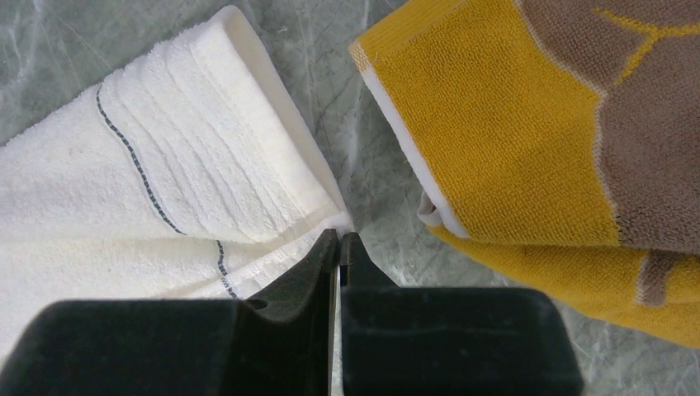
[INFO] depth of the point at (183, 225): 175 millimetres
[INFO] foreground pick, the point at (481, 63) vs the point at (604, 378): the point at (481, 63)
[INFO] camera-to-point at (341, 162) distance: 172 millimetres
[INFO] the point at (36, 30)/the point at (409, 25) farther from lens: the point at (36, 30)
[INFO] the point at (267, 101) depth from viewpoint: 158 millimetres
